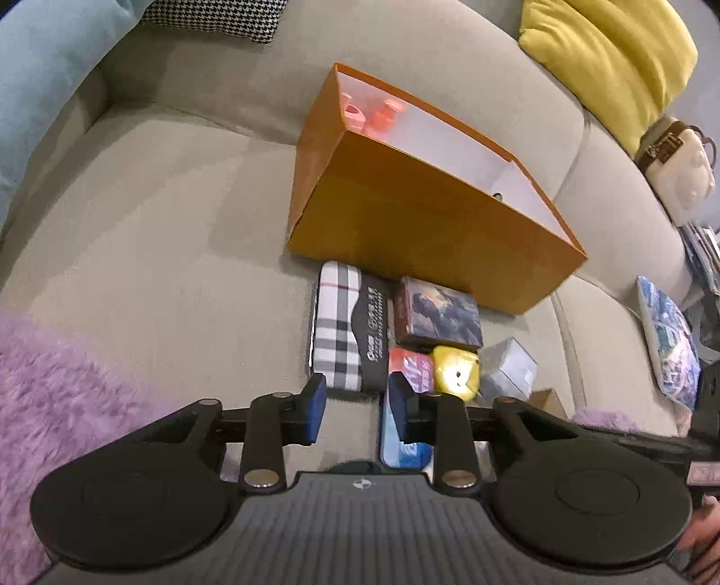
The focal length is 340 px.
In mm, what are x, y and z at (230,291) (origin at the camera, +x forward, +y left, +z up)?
(234, 95, 7)

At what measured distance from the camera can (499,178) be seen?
43.9cm

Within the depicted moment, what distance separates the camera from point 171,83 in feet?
1.002

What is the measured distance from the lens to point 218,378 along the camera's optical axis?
0.655ft

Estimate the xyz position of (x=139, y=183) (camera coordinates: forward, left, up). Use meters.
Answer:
(0.241, 0.197, 0.104)

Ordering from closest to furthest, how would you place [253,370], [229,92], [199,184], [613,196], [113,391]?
1. [113,391]
2. [253,370]
3. [199,184]
4. [229,92]
5. [613,196]

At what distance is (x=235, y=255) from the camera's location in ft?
0.824

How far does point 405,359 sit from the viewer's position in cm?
25.5

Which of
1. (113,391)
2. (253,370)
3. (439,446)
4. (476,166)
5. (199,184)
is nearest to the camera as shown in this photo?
(439,446)

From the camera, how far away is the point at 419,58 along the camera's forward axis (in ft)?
1.127

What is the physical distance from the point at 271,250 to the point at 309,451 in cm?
15.9

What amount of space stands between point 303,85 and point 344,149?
0.749 feet

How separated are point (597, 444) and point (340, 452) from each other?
0.180 m

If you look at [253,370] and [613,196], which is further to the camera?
[613,196]

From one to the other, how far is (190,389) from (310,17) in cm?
40.6

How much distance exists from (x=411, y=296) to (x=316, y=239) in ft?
0.297

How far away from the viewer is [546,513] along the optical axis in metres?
0.045

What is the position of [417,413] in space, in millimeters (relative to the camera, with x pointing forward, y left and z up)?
(101, -18, -35)

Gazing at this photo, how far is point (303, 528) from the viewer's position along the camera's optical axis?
0.047 meters

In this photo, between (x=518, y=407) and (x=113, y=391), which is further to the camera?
(x=113, y=391)

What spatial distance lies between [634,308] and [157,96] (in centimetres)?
111.3

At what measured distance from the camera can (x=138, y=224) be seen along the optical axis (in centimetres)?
22.3

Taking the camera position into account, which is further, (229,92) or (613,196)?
(613,196)
